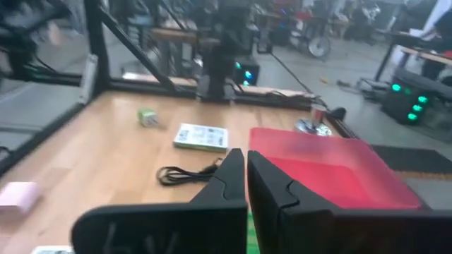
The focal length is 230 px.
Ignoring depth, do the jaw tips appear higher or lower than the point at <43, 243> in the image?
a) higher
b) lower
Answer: a)
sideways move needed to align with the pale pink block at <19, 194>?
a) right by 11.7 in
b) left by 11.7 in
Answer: b)
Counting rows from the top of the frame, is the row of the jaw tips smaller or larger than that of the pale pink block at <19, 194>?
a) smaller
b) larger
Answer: a)
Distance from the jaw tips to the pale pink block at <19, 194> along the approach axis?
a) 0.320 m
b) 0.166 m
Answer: b)
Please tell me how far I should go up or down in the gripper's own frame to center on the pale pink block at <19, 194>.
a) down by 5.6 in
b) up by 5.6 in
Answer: a)
